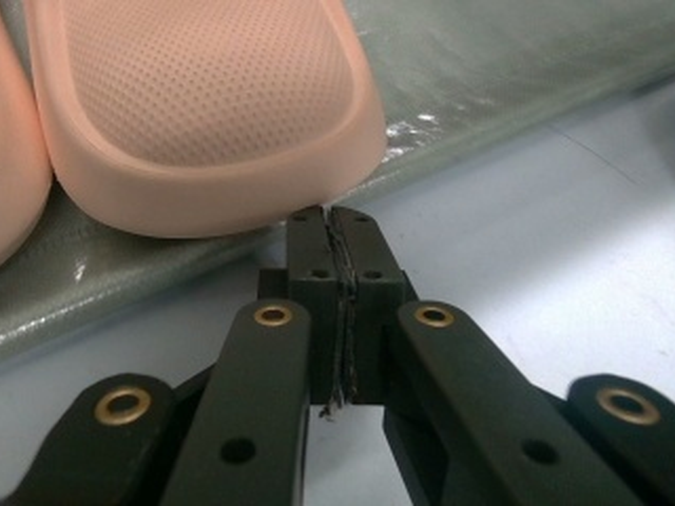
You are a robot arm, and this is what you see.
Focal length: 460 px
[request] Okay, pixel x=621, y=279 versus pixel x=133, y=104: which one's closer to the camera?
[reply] pixel x=133, y=104
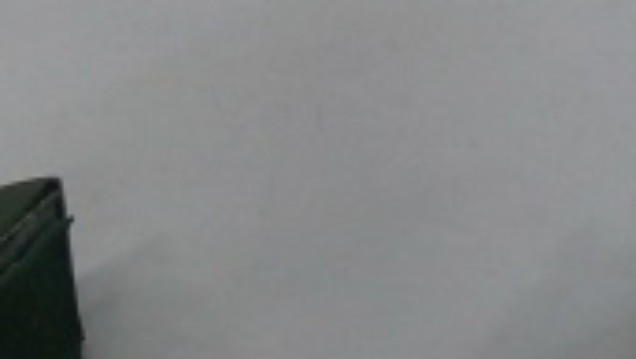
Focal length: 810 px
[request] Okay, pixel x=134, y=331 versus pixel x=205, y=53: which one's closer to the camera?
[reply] pixel x=134, y=331
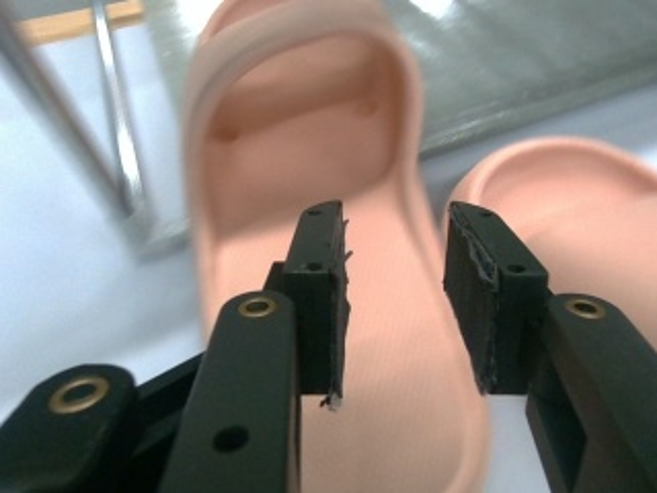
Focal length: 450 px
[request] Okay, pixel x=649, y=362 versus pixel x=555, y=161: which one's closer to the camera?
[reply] pixel x=649, y=362
